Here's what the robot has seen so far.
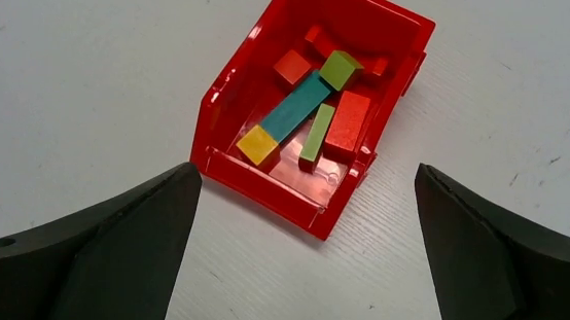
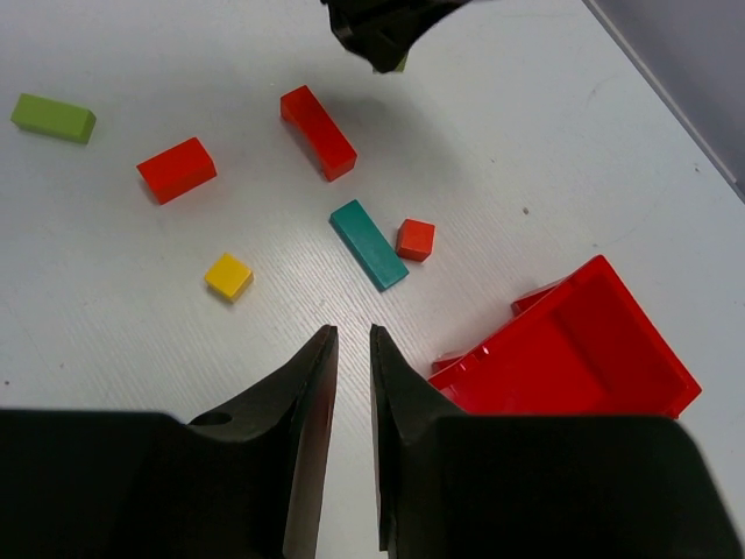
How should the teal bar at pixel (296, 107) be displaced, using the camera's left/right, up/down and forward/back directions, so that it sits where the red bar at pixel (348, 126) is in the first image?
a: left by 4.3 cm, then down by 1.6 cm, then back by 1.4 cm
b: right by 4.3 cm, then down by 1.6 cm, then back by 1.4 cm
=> b
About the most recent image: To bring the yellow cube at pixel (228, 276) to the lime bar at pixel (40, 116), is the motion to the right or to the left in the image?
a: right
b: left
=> b
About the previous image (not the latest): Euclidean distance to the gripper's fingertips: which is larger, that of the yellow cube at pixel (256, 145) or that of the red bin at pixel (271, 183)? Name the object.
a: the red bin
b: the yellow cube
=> b
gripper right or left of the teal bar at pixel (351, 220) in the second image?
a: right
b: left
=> a
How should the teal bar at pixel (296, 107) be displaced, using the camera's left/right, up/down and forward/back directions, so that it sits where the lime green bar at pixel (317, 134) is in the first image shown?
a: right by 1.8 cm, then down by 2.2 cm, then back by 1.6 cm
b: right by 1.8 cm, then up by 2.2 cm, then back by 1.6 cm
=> a
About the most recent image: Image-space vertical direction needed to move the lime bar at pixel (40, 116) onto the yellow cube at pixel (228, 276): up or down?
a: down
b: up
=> a
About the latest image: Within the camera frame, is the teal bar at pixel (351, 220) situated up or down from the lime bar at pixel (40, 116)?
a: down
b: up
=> a
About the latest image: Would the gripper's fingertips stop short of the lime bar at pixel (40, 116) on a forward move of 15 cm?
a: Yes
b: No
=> a
